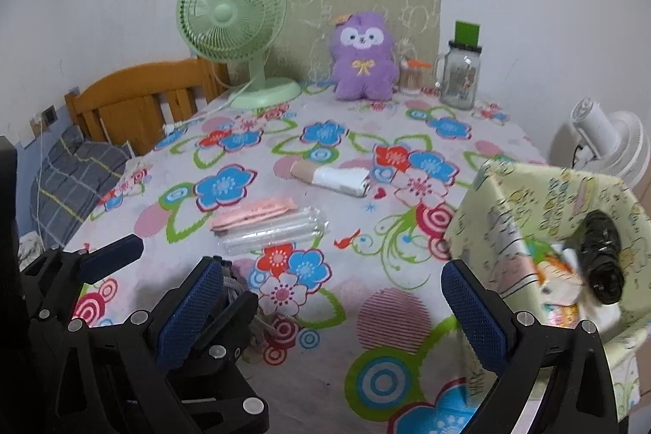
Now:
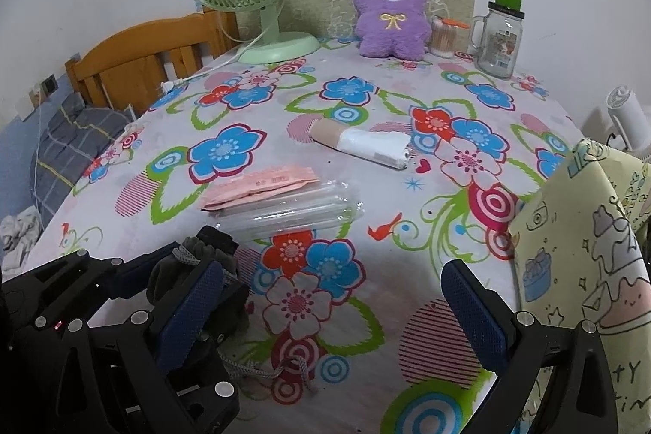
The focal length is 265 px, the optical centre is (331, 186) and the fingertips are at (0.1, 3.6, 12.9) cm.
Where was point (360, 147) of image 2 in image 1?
[329, 181]
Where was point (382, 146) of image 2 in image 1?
[346, 180]
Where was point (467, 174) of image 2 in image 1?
[417, 197]
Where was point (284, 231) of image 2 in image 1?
[272, 244]
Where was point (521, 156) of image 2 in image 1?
[469, 179]
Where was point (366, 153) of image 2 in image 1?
[333, 186]
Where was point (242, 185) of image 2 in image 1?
[240, 212]
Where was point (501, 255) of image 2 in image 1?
[441, 257]
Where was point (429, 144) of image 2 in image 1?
[386, 175]
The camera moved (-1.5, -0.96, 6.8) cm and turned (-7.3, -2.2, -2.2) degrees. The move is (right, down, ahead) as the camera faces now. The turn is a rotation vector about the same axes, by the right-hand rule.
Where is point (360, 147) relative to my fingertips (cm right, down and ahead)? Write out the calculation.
Same point in image 1: (329, 181)
Lens distortion: small
Corrected for the turn = (329, 181) rotated by (7.3, 2.2, 2.2) degrees = (340, 147)
Parallax in x = 340 − 360 = -20 px
Pixels from centre = 340 − 331 = 9 px
Depth = (focal length × move right − pixels from centre × move ahead) / parallax = (265 × (-1.5) − 9 × 6.8) / (-20) = (-397.5 − 61.2) / (-20) = -458.7 / (-20) = 22.9 cm
Right of the camera = (x − centre x) × depth / focal length = (360 − 331) × 22.9 / 265 = 2.5 cm
Down from the camera = (y − centre y) × depth / focal length = (147 − 186) × 22.9 / 265 = -3.4 cm
Offset = (right, down, depth) − fingertips = (2.5, -3.4, 22.9) − (0.1, 3.6, 12.9) = (2.4, -7.0, 10.0) cm
If I closed now, would that point be between the fingertips? no
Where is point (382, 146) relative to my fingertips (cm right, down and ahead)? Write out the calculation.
Same point in image 1: (346, 180)
Lens distortion: small
Corrected for the turn = (346, 180) rotated by (7.3, 2.2, 2.2) degrees = (357, 147)
Parallax in x = 357 − 382 = -25 px
Pixels from centre = 357 − 331 = 26 px
Depth = (focal length × move right − pixels from centre × move ahead) / parallax = (265 × (-1.5) − 26 × 6.8) / (-25) = (-397.5 − 176.8) / (-25) = -574.3 / (-25) = 23.0 cm
Right of the camera = (x − centre x) × depth / focal length = (382 − 331) × 23.0 / 265 = 4.4 cm
Down from the camera = (y − centre y) × depth / focal length = (146 − 186) × 23.0 / 265 = -3.5 cm
Offset = (right, down, depth) − fingertips = (4.4, -3.5, 23.0) − (0.1, 3.6, 12.9) = (4.3, -7.1, 10.1) cm
If I closed now, would that point be between the fingertips? no
